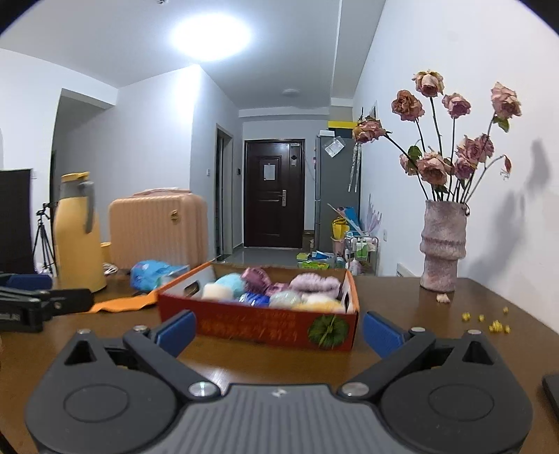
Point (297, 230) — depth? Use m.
4.83 m
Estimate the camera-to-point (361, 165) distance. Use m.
2.85 m
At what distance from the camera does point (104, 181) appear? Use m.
2.84 m
